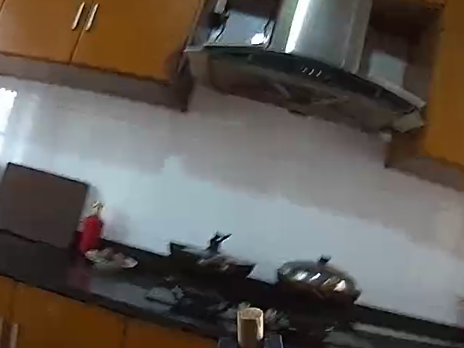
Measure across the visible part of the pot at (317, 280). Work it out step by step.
Real size ≈ 27.8 cm
Opposite edges: (281, 266), (357, 287)
Apparent size = sqrt((357 - 281)^2 + (287 - 266)^2) = 79 px
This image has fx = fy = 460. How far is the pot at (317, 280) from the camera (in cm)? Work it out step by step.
Depth = focal length * real size / apparent size = 460 * 27.8 / 79 = 161.9 cm
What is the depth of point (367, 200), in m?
1.951
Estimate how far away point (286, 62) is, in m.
1.467
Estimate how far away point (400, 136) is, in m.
1.820
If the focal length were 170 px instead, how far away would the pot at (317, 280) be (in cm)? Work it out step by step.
Depth = focal length * real size / apparent size = 170 * 27.8 / 79 = 59.8 cm
